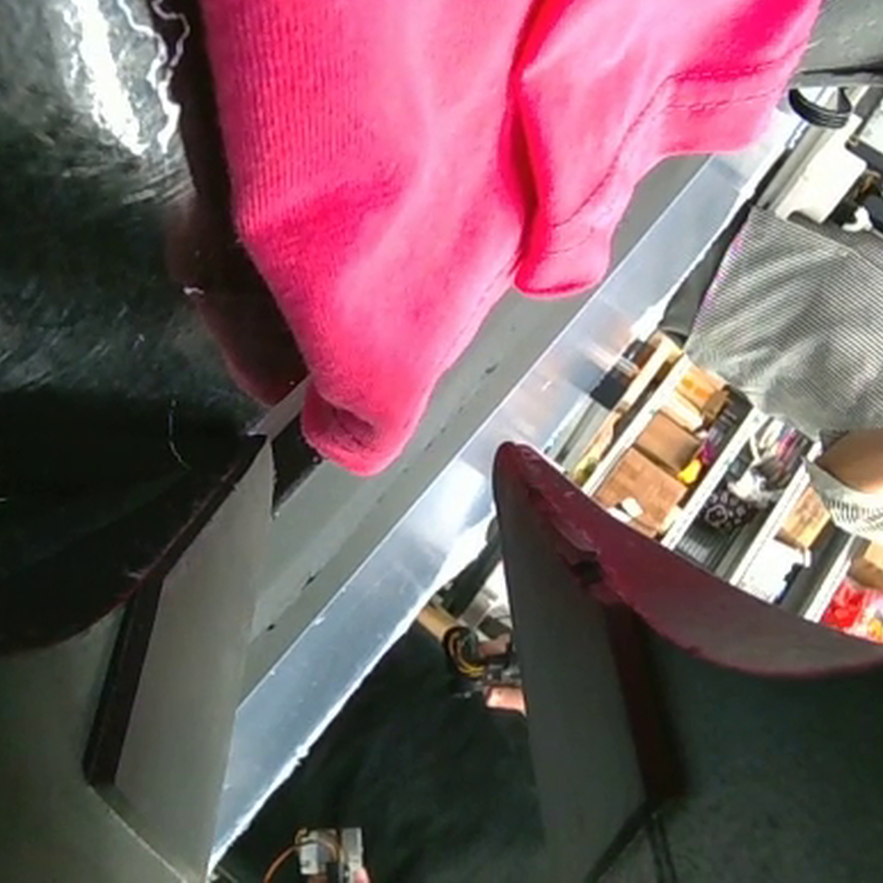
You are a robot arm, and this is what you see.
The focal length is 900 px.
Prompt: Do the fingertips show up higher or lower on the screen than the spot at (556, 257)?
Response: lower

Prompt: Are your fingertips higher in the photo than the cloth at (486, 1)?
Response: no

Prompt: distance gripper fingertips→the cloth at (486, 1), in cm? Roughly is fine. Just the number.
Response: 8

